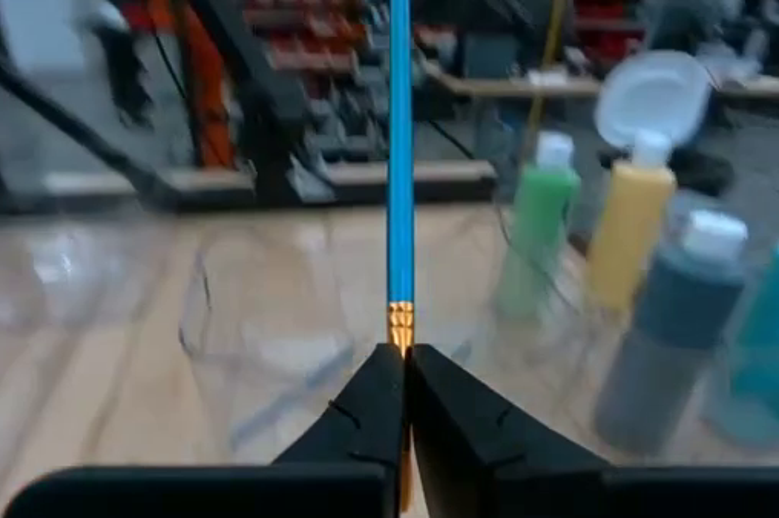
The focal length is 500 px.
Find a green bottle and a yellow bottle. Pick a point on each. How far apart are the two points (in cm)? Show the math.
Green bottle: pixel (552, 181), depth ≈ 40.8 cm
Yellow bottle: pixel (644, 181), depth ≈ 42.1 cm
Difference in the image plane ≈ 8.5 cm
Depth difference = 42.1 − 40.8 = 1.3 cm
Straight-line distance = √(difference in the image plane² + depth difference²) = √(8.5² + 1.3²) = 8.6 cm
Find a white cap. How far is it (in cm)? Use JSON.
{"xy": [715, 232], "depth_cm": 27.5}
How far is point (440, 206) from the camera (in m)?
0.726
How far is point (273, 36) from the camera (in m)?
2.081
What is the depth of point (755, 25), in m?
4.253
